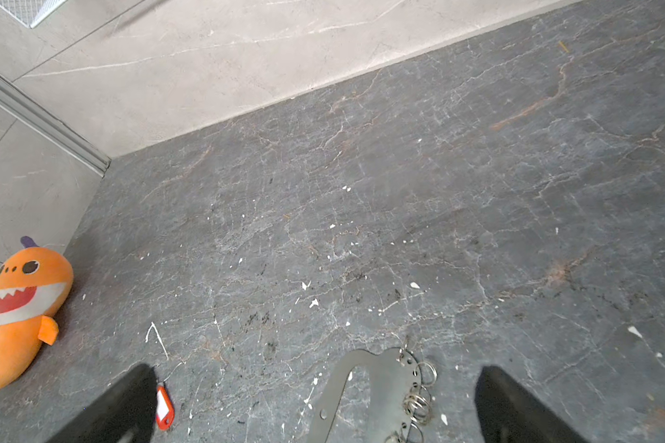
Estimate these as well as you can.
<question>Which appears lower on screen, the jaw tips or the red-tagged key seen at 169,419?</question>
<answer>The red-tagged key seen at 169,419</answer>
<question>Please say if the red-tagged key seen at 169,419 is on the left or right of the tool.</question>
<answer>Left</answer>
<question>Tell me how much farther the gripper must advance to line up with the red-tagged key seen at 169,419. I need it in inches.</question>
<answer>About 6.4 in</answer>
